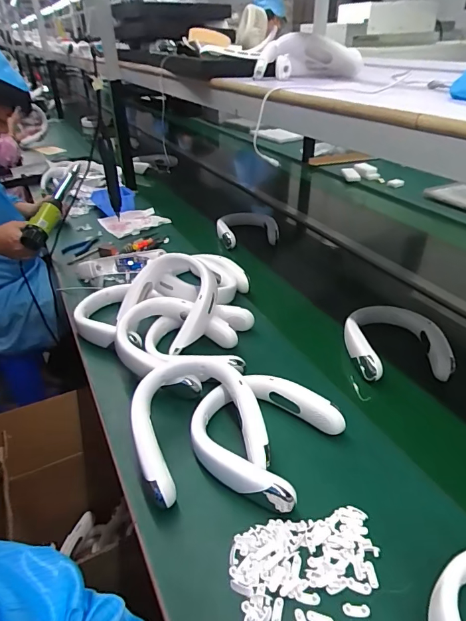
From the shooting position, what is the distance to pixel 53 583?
0.36m

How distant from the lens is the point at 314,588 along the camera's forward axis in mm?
469

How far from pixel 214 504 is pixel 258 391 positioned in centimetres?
20.4

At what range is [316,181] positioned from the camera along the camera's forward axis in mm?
1980

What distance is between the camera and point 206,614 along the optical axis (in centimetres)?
45.3

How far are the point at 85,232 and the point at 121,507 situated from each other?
76.0cm

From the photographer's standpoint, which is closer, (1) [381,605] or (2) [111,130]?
(1) [381,605]

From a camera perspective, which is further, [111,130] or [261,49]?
[111,130]

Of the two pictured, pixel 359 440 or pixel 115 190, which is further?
pixel 115 190

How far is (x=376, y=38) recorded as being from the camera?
2.17 meters

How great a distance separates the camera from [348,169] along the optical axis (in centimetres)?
190.9

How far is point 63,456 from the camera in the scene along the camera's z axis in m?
0.97

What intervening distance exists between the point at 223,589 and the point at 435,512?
29.9cm

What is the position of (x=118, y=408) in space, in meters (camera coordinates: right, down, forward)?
(-0.192, 0.164, 0.682)

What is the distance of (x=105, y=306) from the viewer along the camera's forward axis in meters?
0.88

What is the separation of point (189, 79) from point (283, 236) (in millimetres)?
1550

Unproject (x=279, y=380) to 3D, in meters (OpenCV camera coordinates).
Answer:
(0.078, 0.119, 0.688)

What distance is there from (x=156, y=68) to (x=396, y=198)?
46.91 inches

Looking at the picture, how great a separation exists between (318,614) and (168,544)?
7.67 inches

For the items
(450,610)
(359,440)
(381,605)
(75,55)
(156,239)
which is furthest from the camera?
(75,55)

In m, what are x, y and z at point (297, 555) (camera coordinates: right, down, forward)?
(0.078, 0.300, 0.497)

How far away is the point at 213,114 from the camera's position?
2447mm

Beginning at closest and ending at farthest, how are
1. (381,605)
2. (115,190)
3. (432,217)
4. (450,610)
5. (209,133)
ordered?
(450,610) < (381,605) < (115,190) < (432,217) < (209,133)
